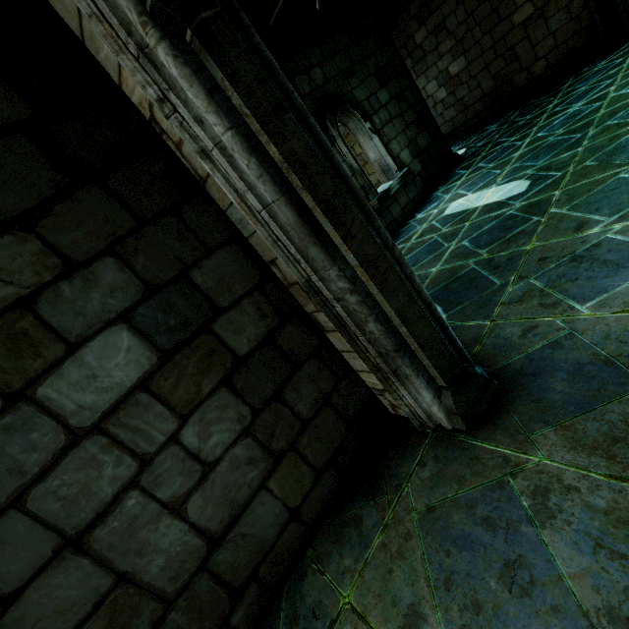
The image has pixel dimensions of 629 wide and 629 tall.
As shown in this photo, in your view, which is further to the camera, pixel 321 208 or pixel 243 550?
pixel 243 550

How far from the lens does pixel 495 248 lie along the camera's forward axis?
13.1 feet

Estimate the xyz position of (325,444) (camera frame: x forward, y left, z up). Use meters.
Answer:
(2.51, -0.09, -1.04)

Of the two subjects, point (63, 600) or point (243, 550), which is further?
point (243, 550)

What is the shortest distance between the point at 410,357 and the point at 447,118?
12.1 metres

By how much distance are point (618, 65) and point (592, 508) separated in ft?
30.1

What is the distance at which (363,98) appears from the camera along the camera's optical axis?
7188 mm

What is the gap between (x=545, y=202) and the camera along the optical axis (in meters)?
4.06

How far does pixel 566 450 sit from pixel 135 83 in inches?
128

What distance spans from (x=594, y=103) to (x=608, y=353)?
625 centimetres

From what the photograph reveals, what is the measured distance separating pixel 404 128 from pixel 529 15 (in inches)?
185

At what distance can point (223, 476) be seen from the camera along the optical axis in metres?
2.09

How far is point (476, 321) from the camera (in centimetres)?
314

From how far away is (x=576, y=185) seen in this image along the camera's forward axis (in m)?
3.92

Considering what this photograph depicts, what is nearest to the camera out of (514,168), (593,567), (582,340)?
(593,567)

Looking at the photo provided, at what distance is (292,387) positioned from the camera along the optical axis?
2396mm

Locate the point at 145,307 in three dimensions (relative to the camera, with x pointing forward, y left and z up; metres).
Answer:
(1.93, 1.03, 0.05)

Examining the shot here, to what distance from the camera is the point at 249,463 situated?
7.18ft

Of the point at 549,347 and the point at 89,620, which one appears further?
the point at 549,347

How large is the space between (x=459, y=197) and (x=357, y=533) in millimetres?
6364

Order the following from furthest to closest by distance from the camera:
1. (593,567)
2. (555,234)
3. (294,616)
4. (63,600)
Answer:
(555,234) → (294,616) → (63,600) → (593,567)

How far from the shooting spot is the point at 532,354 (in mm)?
2434

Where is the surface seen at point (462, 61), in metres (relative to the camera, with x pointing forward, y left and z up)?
(9.77, -4.59, 7.86)
